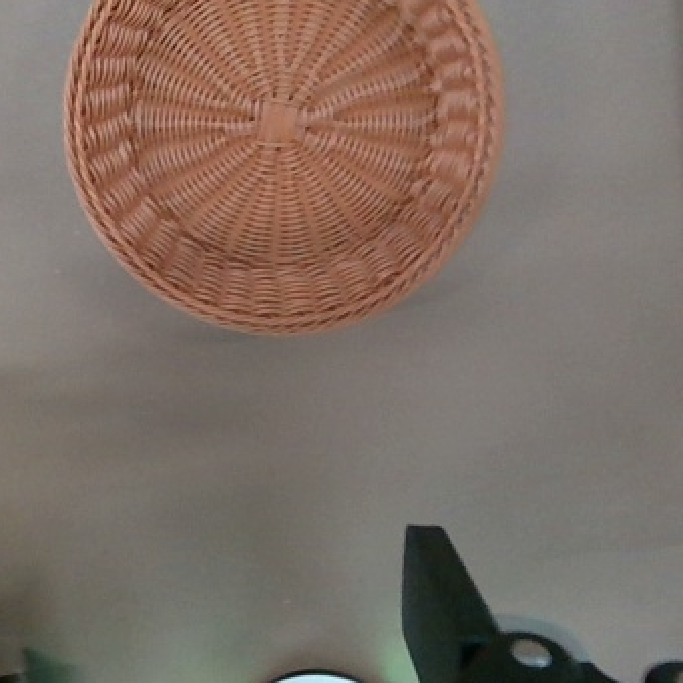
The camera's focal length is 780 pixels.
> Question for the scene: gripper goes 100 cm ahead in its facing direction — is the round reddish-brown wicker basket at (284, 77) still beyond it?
no
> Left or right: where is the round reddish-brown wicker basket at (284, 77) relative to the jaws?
right
